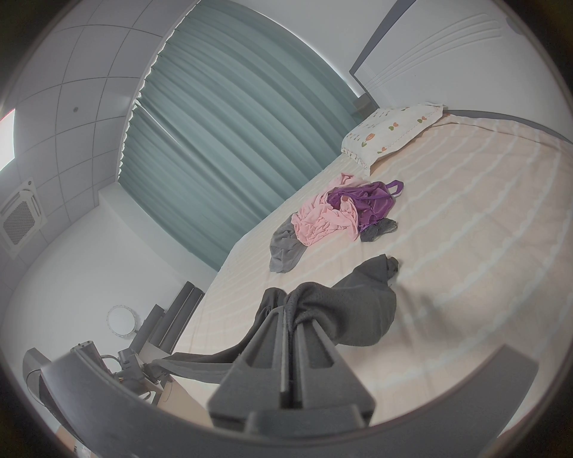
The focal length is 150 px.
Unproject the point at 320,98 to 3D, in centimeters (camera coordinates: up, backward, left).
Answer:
(121.4, -115.0, -32.3)

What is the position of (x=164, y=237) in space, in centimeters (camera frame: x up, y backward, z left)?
(-15.2, -234.0, 218.8)

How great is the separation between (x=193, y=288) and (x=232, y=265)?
1825 millimetres

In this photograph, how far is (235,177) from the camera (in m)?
1.707

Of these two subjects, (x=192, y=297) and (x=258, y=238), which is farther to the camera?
(x=192, y=297)

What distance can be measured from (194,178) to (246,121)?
1.012 m

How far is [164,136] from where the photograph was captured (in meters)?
1.467

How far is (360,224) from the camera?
0.399m

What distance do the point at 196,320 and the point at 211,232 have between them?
1.634 meters

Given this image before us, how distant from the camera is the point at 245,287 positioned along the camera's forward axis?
0.696 metres

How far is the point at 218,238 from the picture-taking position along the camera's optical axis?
7.743 feet

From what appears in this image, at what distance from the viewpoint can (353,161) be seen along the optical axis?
2.610 ft

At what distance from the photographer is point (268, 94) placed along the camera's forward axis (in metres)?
1.173

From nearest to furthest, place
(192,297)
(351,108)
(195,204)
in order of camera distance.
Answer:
(351,108), (195,204), (192,297)

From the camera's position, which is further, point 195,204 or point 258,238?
point 195,204

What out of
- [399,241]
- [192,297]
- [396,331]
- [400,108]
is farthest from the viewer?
[192,297]

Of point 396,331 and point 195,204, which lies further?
point 195,204

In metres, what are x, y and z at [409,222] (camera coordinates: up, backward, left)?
(0.014, -0.284, -0.270)

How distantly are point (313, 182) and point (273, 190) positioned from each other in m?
0.709

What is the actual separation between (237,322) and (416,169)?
31.77 inches

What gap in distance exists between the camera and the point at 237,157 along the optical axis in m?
1.571

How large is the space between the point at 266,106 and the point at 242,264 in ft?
4.729

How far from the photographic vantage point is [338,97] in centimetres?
112.2
